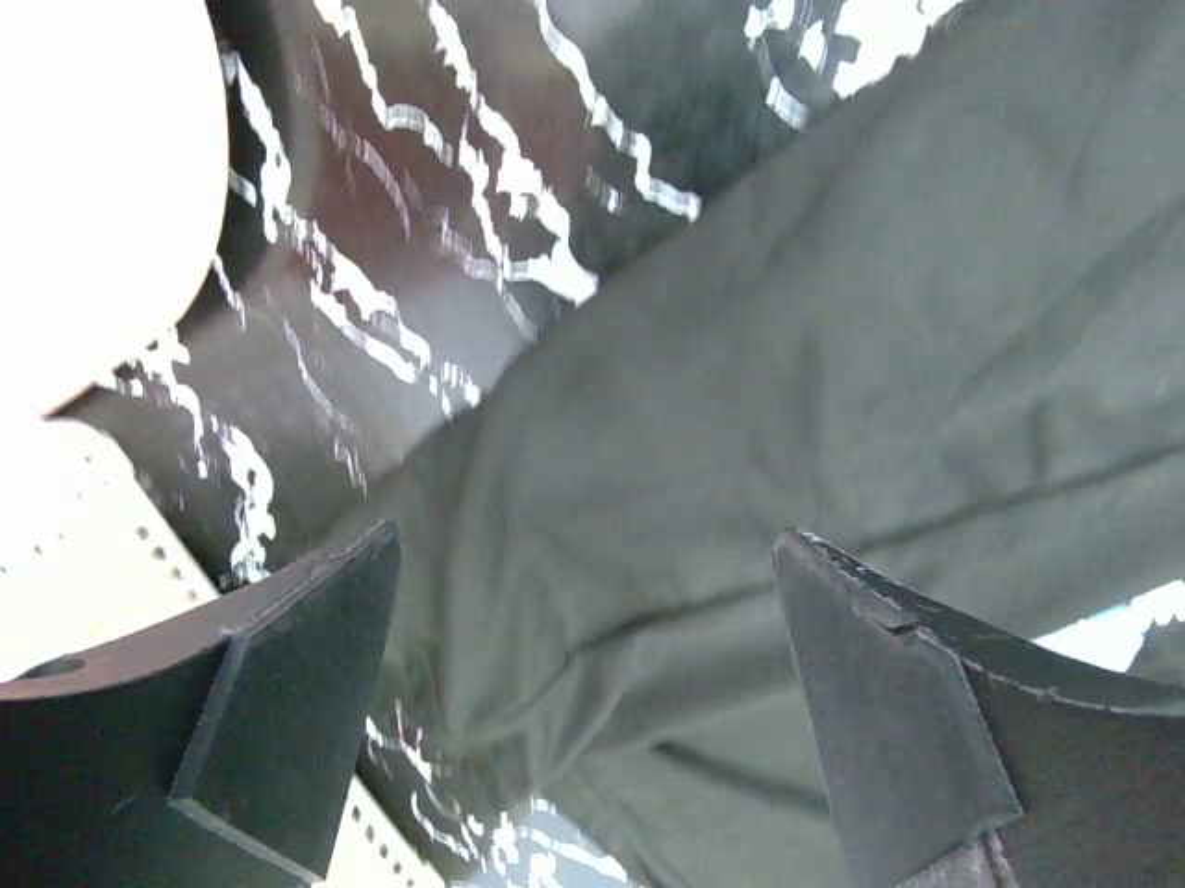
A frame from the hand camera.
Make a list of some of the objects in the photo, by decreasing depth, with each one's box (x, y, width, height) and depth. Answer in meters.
- white perforated plastic tray: [0, 420, 444, 468], 0.242 m
- dark gray cloth: [346, 0, 839, 888], 0.187 m

